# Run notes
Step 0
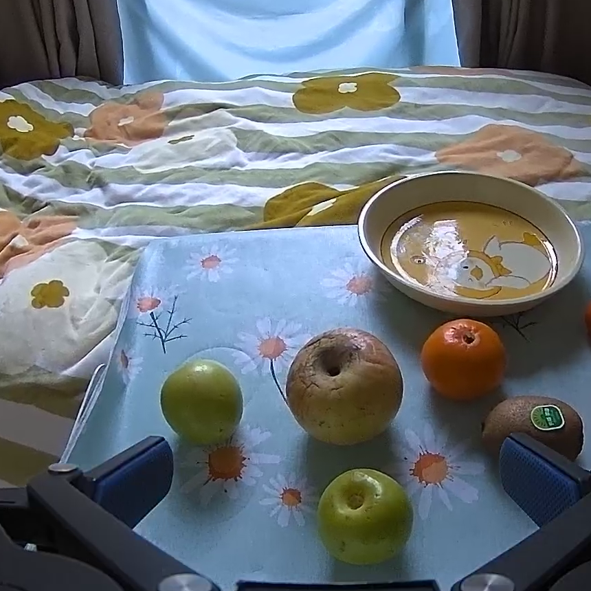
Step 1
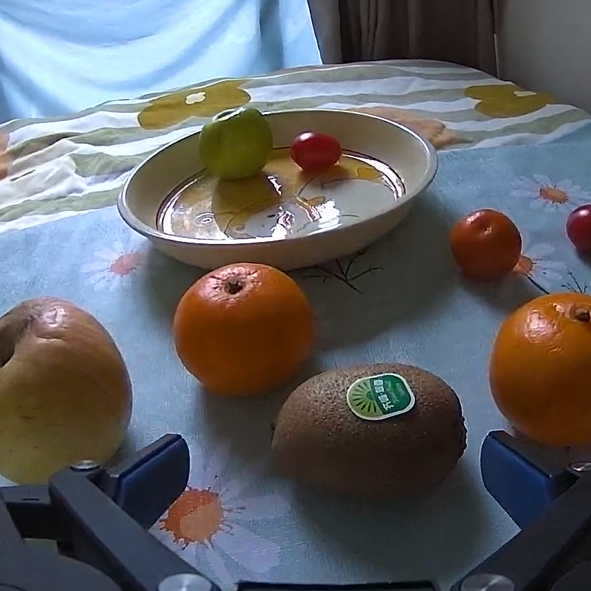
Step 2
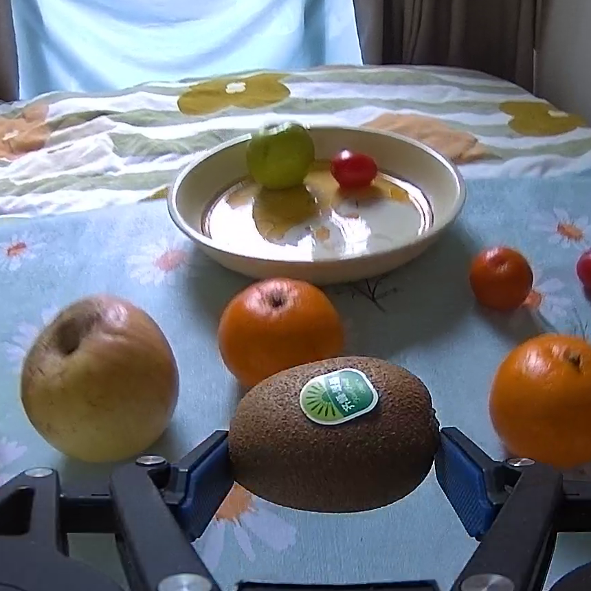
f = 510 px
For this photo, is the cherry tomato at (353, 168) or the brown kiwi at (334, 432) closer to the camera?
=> The brown kiwi.
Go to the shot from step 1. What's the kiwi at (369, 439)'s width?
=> Approximately 4.4 centimetres.
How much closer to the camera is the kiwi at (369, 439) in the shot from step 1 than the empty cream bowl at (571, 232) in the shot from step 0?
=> 27.1 centimetres.
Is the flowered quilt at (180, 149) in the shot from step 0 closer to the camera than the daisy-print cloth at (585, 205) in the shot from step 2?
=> Nope.
